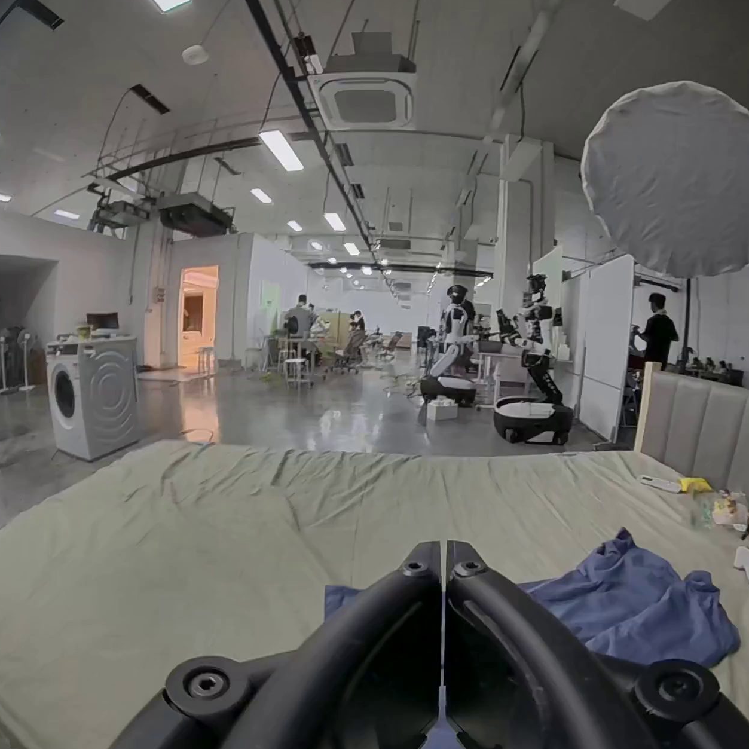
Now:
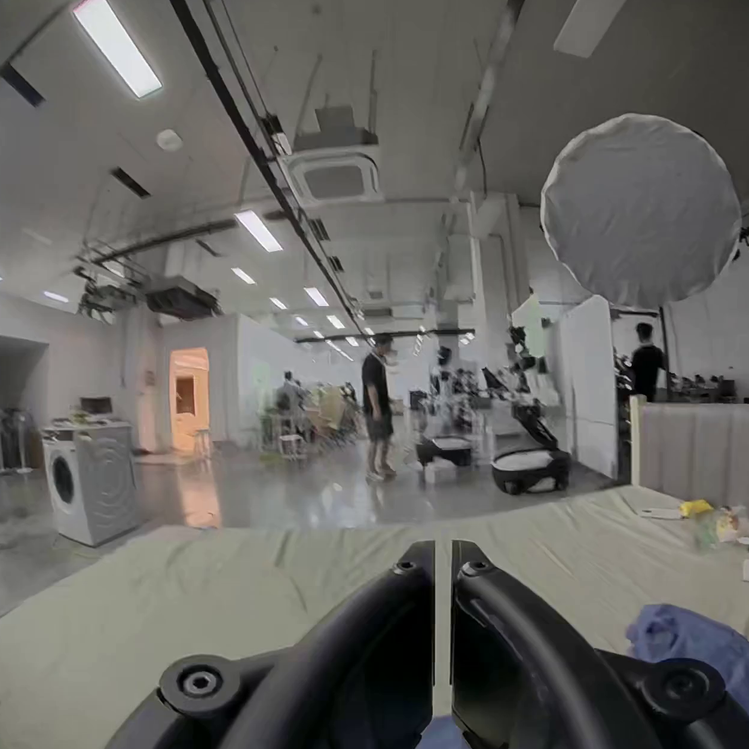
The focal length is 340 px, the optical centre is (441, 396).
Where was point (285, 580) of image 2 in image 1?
[281, 501]
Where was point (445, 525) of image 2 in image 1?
[442, 460]
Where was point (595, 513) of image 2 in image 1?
[595, 471]
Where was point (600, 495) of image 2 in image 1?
[601, 455]
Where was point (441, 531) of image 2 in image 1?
[439, 466]
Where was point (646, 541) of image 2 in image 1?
[643, 507]
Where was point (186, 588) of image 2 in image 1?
[179, 505]
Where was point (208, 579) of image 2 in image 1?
[202, 496]
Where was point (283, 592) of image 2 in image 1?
[278, 513]
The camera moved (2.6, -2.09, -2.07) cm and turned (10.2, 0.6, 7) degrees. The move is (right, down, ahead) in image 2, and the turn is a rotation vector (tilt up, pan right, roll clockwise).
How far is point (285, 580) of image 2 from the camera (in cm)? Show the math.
Same point in image 1: (281, 501)
Lens distortion: too large to triangulate
Estimated depth ≈ 59.3 cm
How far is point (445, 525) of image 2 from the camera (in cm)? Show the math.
Same point in image 1: (442, 460)
Lens distortion: small
Without the rotation = (442, 460) rotated by (-10.2, -0.6, -7) degrees = (450, 525)
Disparity in x = 450 - 445 = 5 px, too small to triangulate
Estimated depth ≈ 86.8 cm
